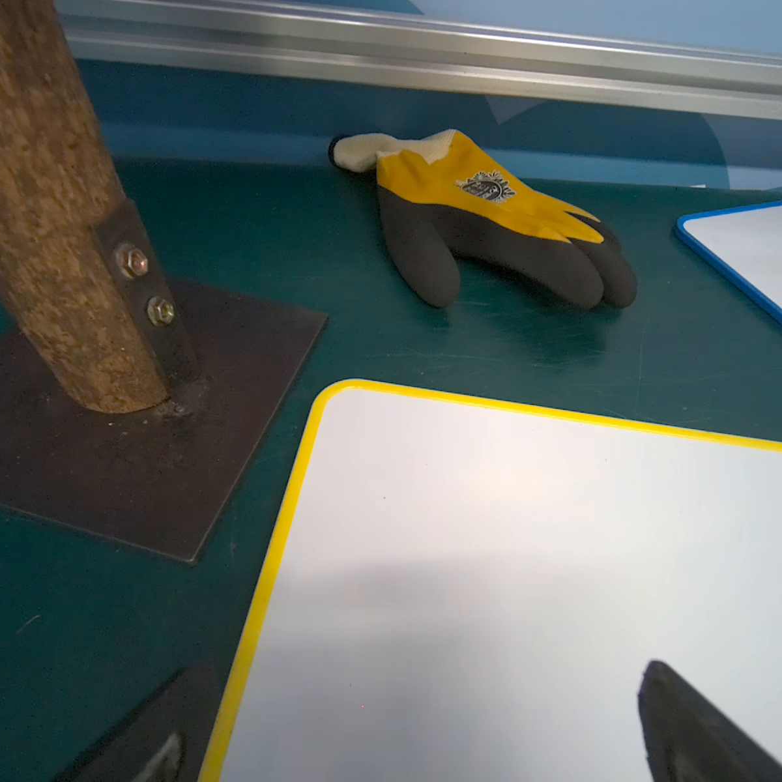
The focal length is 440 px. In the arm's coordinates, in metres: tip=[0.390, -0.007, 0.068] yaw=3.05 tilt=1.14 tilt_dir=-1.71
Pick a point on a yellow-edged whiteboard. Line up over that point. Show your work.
Yellow-edged whiteboard: pixel (580, 575)
Spot straight below the gripper: (405, 706)
Error right in the picture ~ 0.067 m
Error up in the picture ~ 0.041 m
Picture right, in the arm's axes = (cos(yaw), sin(yaw)) = (cos(3.05), sin(3.05)) = (-0.996, 0.091)
Picture up, in the arm's axes = (-sin(yaw), cos(yaw)) = (-0.091, -0.996)
Move = error right * picture right + error up * picture up = 0.067 * (-0.996, 0.091) + 0.041 * (-0.091, -0.996) = (-0.070, -0.035) m
Target = tip + move = (0.390, -0.007) + (-0.070, -0.035) = (0.320, -0.042) m
Length of the move = sqrt((-0.070)**2 + (-0.035)**2) = 0.078 m
Lined up before the move (within 0.02 m)? 0.078 >= 0.02, so no
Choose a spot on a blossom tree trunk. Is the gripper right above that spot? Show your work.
Blossom tree trunk: pixel (4, 202)
Spot straight below the gripper: (405, 706)
Error right in the picture ~ -0.123 m
Error up in the picture ~ 0.106 m
Picture right, in the arm's axes = (cos(yaw), sin(yaw)) = (cos(3.05), sin(3.05)) = (-0.996, 0.091)
Picture up, in the arm's axes = (-sin(yaw), cos(yaw)) = (-0.091, -0.996)
Move = error right * picture right + error up * picture up = -0.123 * (-0.996, 0.091) + 0.106 * (-0.091, -0.996) = (0.113, -0.117) m
Target = tip + move = (0.390, -0.007) + (0.113, -0.117) = (0.503, -0.124) m
Length of the move = sqrt(0.113**2 + (-0.117)**2) = 0.163 m
Lined up (within 0.02 m)? 0.163 >= 0.02, so no
